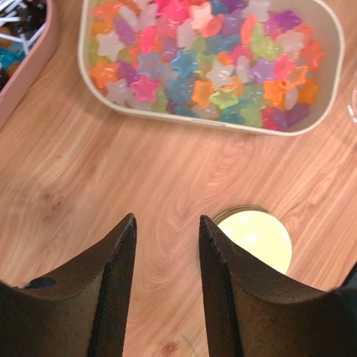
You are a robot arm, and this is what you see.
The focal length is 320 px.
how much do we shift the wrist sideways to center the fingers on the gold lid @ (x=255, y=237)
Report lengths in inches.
Right by 3 in.
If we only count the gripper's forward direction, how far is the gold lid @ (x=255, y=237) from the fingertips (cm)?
Approximately 6 cm.
